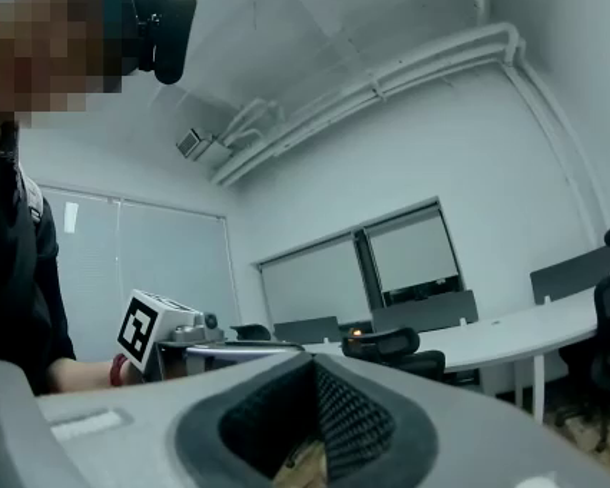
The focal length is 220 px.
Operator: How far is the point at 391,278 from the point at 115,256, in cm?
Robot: 245.3 cm
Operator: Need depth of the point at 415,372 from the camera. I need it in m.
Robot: 0.726 m
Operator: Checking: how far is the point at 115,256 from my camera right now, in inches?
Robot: 58.9 in
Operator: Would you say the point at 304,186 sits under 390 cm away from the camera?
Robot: yes
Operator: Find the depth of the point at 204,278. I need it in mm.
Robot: 2131 mm
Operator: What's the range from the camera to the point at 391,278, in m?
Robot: 1.904 m
